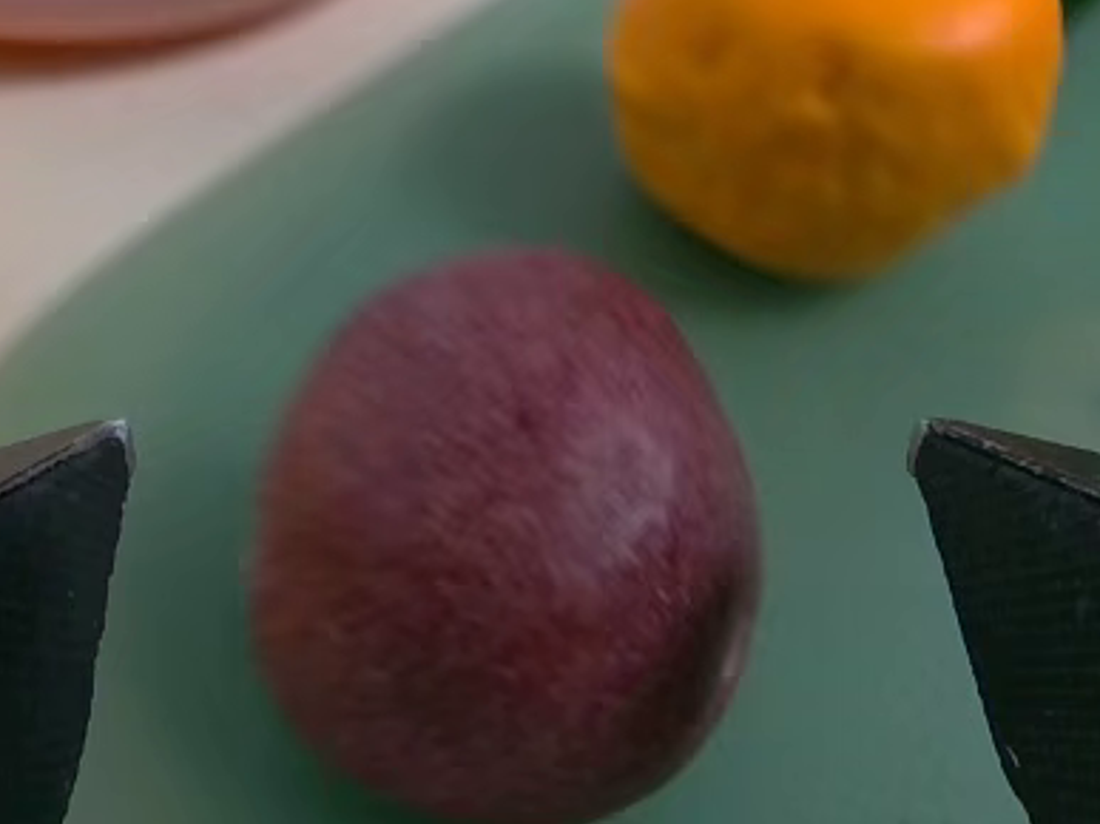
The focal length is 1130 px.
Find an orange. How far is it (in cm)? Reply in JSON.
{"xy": [839, 32], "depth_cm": 16.2}
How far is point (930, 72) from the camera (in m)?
0.16
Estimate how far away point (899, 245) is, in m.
0.18
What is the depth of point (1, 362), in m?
0.17
